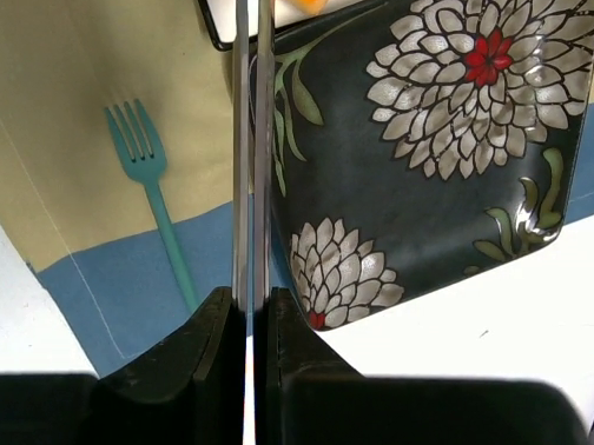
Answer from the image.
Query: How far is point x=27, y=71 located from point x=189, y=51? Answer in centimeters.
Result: 7.2 centimeters
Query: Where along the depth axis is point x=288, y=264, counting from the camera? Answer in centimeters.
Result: Looks like 27.3 centimeters.
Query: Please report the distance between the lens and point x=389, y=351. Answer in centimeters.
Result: Roughly 38.7 centimeters.
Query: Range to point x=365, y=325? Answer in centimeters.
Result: Roughly 36.1 centimeters.
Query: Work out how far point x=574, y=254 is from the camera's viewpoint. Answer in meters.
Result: 0.393 meters or so.
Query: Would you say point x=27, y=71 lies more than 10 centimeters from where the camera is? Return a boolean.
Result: true
